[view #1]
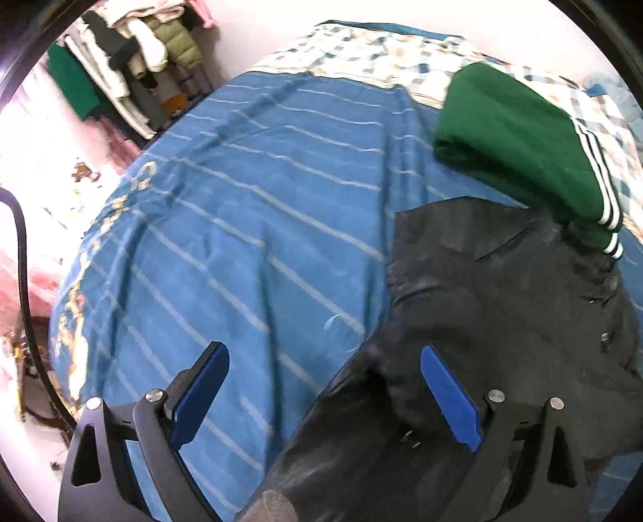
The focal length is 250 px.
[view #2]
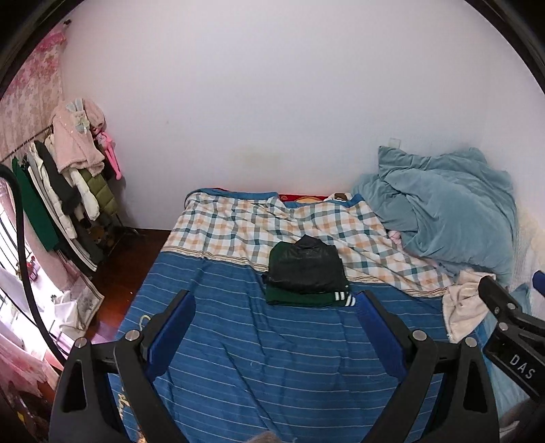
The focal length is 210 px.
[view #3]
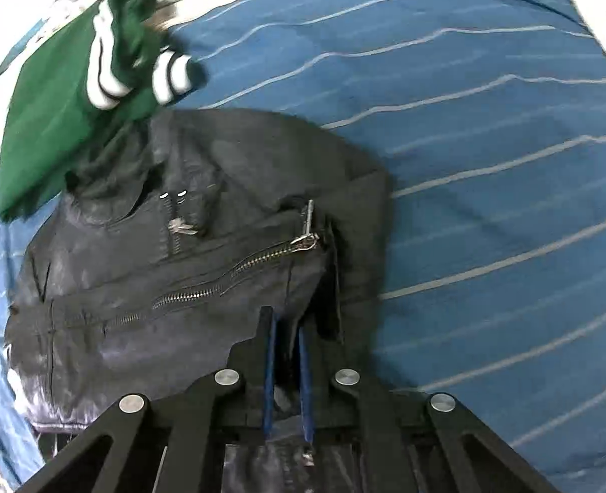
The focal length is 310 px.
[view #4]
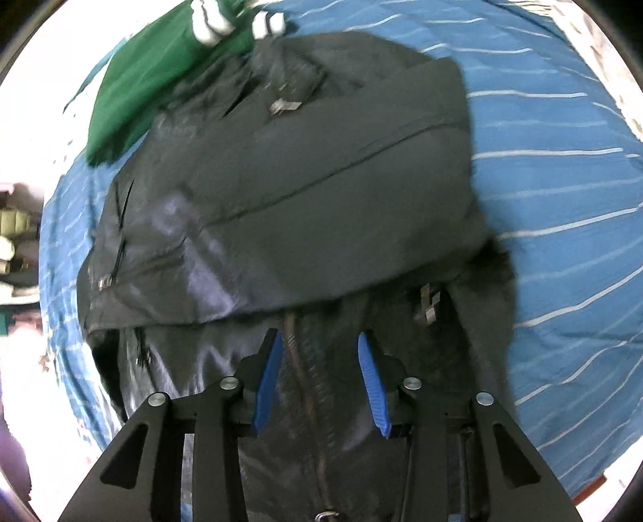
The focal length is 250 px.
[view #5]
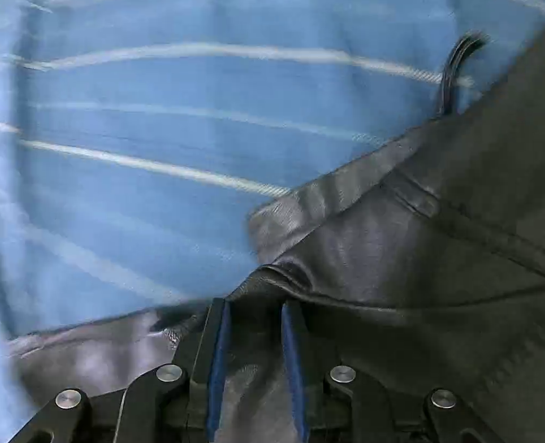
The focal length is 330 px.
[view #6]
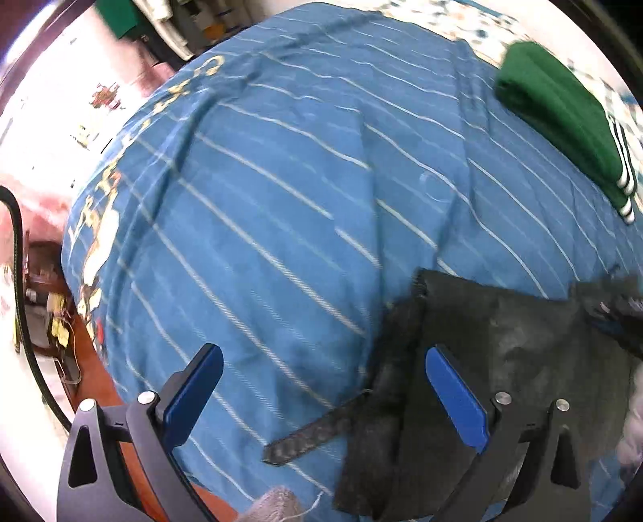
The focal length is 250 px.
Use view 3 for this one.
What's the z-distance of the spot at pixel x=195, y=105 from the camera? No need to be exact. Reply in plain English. Roughly 23cm from the viewpoint.
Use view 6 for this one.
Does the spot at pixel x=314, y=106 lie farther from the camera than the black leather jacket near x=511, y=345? yep
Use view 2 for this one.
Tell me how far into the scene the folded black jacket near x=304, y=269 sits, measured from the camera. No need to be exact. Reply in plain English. Estimated at 80cm.
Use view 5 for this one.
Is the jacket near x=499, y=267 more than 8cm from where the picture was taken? yep
